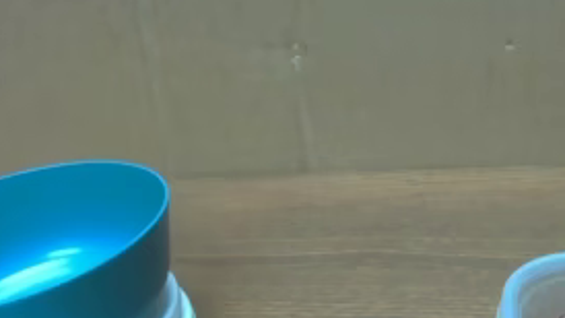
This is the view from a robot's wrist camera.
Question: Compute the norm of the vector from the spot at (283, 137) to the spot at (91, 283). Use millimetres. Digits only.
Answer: 346

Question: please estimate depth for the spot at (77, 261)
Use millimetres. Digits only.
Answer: 451

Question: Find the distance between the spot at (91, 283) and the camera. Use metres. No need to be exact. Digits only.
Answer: 0.33

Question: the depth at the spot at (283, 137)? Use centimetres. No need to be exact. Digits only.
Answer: 65

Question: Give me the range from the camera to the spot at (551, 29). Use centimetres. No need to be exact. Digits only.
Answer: 55

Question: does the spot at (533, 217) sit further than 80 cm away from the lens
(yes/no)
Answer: No.

